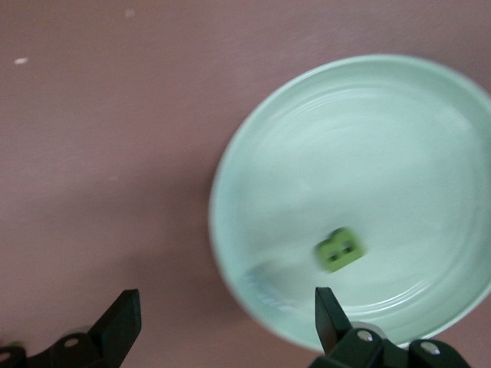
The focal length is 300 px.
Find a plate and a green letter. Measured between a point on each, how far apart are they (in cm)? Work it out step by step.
Plate: at (384, 137), depth ≈ 20.1 cm
Green letter: at (340, 249), depth ≈ 21.0 cm
Difference across the image ≈ 8.3 cm
Depth difference = 21.0 − 20.1 = 0.9 cm
Straight-line distance = √(difference across the image² + depth difference²) = √(8.3² + 0.9²) = 8.3 cm
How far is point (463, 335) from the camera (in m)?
0.232
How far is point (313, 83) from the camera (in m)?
0.182
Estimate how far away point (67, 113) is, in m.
0.205
